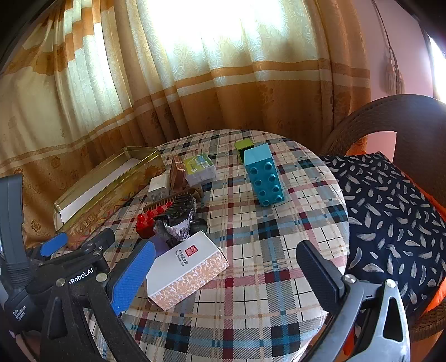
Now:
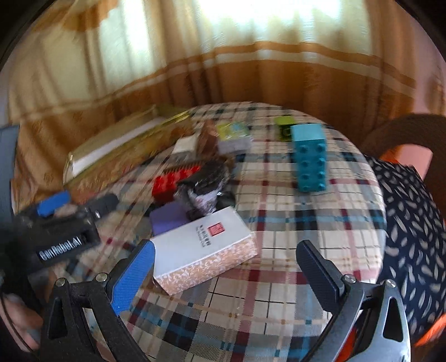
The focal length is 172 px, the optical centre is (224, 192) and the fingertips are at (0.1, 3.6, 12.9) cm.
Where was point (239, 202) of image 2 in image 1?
[210, 225]
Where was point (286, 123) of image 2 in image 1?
[244, 147]
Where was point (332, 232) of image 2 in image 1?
[293, 235]
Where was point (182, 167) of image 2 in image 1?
[158, 203]
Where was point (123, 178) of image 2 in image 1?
[109, 220]
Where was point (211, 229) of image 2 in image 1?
[187, 251]
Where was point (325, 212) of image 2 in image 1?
[285, 219]
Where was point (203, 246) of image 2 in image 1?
[182, 265]
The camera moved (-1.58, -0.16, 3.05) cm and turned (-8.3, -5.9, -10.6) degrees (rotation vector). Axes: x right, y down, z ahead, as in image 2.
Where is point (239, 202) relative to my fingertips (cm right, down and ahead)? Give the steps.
Same point in image 1: (210, 225)
Lens distortion: small
Corrected for the turn = (210, 225) rotated by (8.3, 5.9, 10.6) degrees = (224, 198)
Disparity in x = 224 - 239 = -15 px
Pixels from centre = 224 - 224 = 0 px
Depth = (focal length × move right - pixels from centre × move ahead) / disparity = (172 × (-1.58) - 0 × 3.05) / (-15) = (-271.76 - 0) / (-15) = -271.76 / (-15) = 18.1 cm
Right of the camera = (x - centre x) × depth / focal length = (239 - 224) × 18.1 / 172 = 1.6 cm
Down from the camera = (y - centre y) × depth / focal length = (202 - 192) × 18.1 / 172 = 1.1 cm
Offset = (right, down, depth) - fingertips = (1.6, 1.1, 18.1) - (0.1, 3.6, 12.9) = (1.5, -2.5, 5.2) cm
Would the fingertips close on that exact spot? no
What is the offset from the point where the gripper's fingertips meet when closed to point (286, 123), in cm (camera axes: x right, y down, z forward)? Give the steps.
Same point in image 1: (244, 147)
Lens distortion: too large to triangulate
Depth ≈ 24.3 cm
Right of the camera ≈ 9.7 cm
Down from the camera ≈ -10.8 cm
Offset = (right, down, depth) - fingertips = (9.7, -10.8, 24.3) - (0.1, 3.6, 12.9) = (9.6, -14.4, 11.4) cm
Would the fingertips close on that exact spot? no
